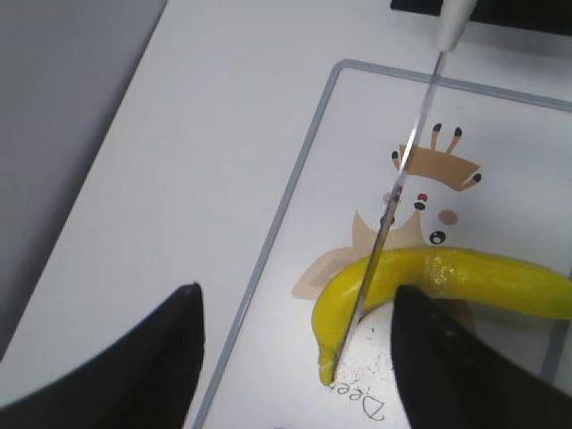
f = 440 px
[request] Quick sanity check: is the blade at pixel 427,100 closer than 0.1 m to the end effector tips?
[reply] No
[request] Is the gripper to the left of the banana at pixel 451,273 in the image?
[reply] Yes
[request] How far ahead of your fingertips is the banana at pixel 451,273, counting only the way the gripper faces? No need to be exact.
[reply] 0.16 m
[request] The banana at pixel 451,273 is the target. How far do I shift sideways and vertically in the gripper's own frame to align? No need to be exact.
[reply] Right by 0.11 m and down by 0.08 m
